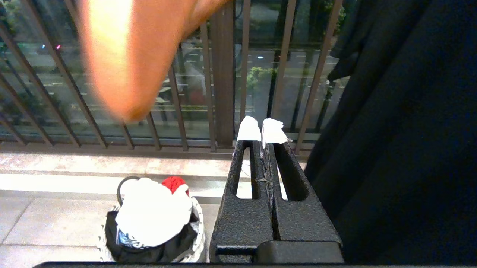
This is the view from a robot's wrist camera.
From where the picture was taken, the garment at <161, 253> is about 806 millimeters away.
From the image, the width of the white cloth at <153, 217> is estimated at 243 millimeters.
